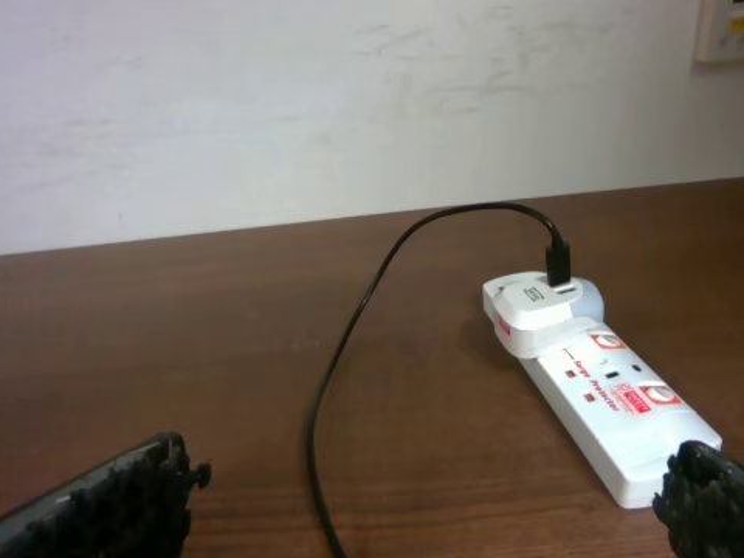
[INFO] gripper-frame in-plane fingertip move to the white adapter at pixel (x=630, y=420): right: 10.7 centimetres; down: 11.6 centimetres
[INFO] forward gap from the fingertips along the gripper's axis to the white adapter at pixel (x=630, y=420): 14.8 centimetres
